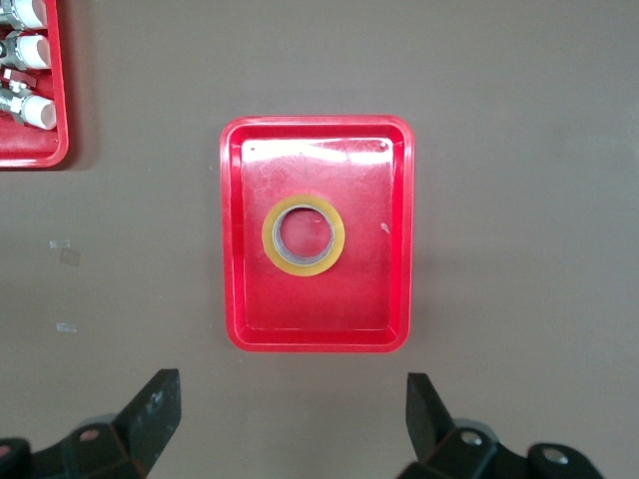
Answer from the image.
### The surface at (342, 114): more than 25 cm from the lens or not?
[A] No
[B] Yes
[B]

